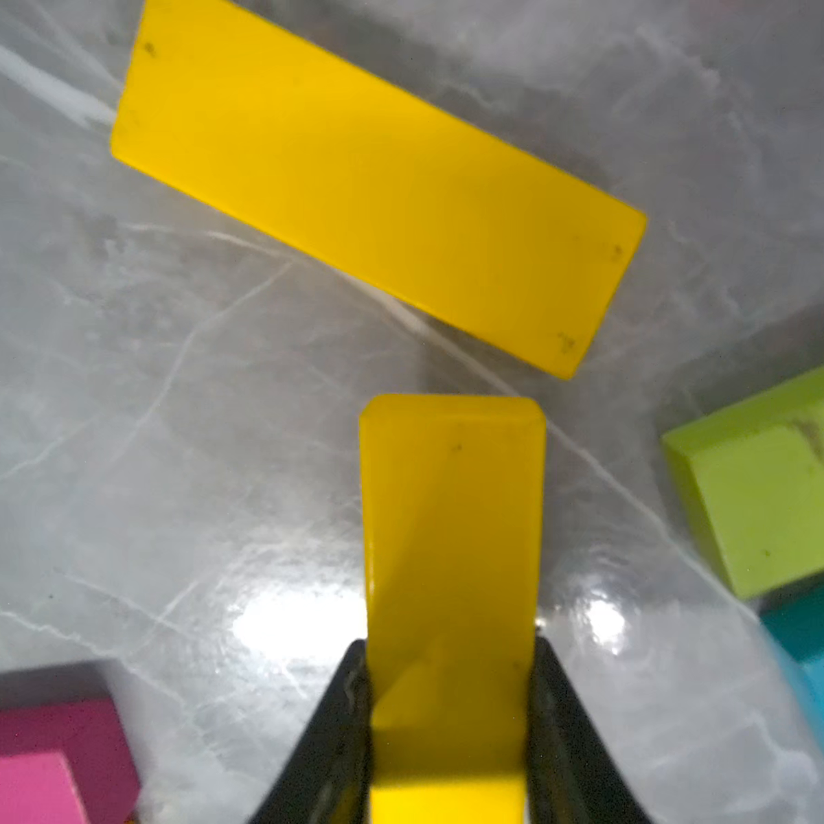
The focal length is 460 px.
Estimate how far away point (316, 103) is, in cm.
8.0
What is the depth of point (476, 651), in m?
0.08
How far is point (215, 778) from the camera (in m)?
0.12
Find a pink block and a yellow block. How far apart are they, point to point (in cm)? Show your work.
Pink block: pixel (40, 765), depth ~ 10.6 cm
Yellow block: pixel (251, 118), depth ~ 8.1 cm
Offset across the image ~ 13.7 cm
Depth offset = 10.6 - 8.1 = 2.5 cm
Distance = sqrt(offset across the image**2 + depth offset**2) = sqrt(13.7**2 + 2.5**2) = 13.9 cm
